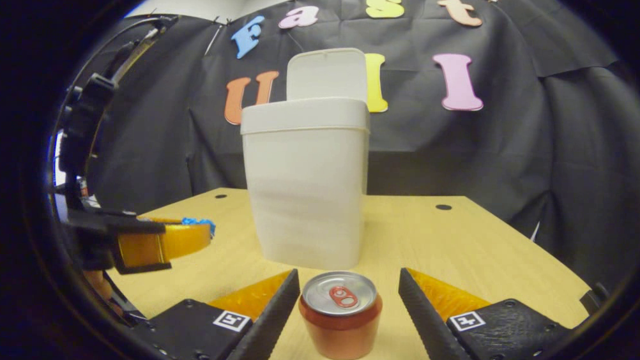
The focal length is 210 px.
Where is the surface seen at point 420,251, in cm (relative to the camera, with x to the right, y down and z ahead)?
(19.4, 16.1, 34.2)

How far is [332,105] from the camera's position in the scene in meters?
0.26

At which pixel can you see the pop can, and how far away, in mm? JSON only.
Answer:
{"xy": [340, 315], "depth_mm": 111}

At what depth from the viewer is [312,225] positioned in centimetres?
30.5

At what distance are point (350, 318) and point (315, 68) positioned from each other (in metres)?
0.52

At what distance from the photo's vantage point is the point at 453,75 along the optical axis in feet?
1.78

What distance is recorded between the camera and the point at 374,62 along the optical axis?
66.9 centimetres

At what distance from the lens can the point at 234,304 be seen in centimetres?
9.0

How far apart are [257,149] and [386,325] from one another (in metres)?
0.33

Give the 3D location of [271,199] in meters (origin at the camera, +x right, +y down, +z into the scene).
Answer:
(-0.076, 0.033, 0.308)

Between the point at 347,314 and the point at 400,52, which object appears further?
the point at 400,52

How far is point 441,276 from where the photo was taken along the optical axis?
250mm

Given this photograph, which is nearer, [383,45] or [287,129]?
[287,129]

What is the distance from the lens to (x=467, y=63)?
504 millimetres

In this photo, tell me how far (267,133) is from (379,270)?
1.002 feet

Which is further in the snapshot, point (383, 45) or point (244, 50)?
point (244, 50)

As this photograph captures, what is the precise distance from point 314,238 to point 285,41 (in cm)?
103.2

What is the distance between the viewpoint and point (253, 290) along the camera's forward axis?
111mm
